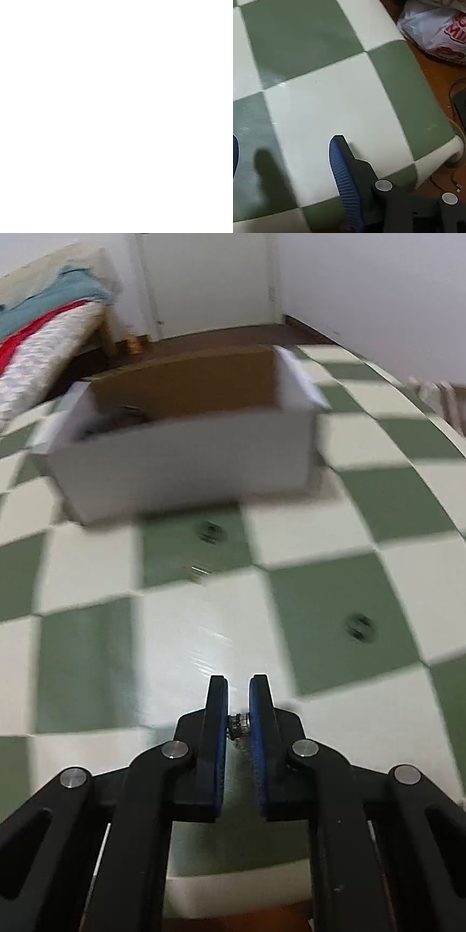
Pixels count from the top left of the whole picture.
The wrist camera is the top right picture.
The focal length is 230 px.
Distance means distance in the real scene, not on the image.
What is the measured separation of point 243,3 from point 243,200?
152mm

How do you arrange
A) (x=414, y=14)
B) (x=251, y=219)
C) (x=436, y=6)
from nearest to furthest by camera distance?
(x=251, y=219)
(x=436, y=6)
(x=414, y=14)

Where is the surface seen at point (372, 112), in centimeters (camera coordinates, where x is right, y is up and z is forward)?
(1.5, 0.2, 14.8)

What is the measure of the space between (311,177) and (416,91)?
8.7 cm

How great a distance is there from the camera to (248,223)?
12.8 cm

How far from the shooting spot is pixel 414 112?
0.491 ft

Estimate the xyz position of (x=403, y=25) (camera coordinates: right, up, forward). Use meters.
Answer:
(0.164, 0.242, 0.606)

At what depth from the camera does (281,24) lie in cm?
15.6

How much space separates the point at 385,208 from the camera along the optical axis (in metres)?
0.074

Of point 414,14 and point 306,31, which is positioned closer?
point 306,31

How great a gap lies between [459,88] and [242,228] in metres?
0.645

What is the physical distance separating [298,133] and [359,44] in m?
0.073

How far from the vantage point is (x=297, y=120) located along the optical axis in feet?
0.470

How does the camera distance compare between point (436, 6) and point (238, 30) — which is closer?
point (238, 30)

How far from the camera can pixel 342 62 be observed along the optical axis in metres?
0.153

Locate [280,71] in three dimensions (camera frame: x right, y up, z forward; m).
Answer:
(-0.046, 0.030, 0.149)

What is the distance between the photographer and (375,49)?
157mm

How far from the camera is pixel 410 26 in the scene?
58.7 cm

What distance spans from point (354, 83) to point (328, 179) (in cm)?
6.2

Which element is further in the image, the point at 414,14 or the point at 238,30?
the point at 414,14

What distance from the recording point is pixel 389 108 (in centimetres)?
14.9

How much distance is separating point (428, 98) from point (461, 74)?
568 mm

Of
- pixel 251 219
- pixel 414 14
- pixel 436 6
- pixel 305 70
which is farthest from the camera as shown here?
pixel 414 14
